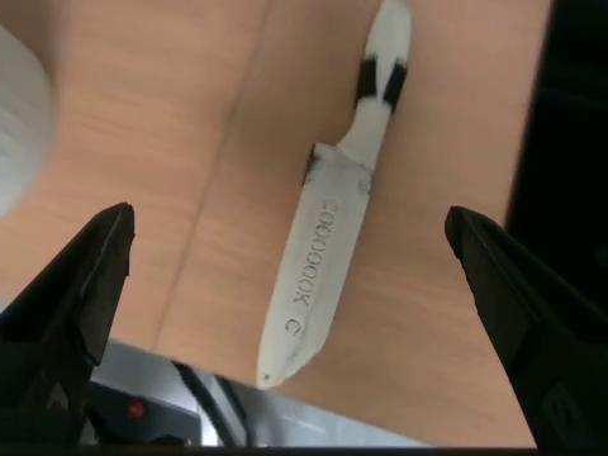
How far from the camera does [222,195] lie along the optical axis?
0.313 metres

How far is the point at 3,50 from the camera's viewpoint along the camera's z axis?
248mm

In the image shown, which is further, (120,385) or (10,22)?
(120,385)

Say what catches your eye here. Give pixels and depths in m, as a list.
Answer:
- knife [335,247]: 0.295 m

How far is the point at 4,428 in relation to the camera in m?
0.056

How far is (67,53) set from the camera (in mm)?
327

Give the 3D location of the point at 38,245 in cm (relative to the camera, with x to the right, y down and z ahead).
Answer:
(-20.0, 1.3, 29.6)

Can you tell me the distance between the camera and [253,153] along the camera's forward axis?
0.320 meters

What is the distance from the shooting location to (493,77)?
13.43 inches

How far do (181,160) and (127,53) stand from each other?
10.4 centimetres

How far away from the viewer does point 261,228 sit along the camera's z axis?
1.019 feet

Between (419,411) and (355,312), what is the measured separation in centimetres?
8.1

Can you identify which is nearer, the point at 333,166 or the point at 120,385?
the point at 333,166

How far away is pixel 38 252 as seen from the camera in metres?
0.295

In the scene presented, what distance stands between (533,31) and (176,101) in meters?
0.290

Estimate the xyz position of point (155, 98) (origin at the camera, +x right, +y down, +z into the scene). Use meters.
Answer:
(-0.120, -0.104, 0.323)

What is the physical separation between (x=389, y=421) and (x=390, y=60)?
0.261 m
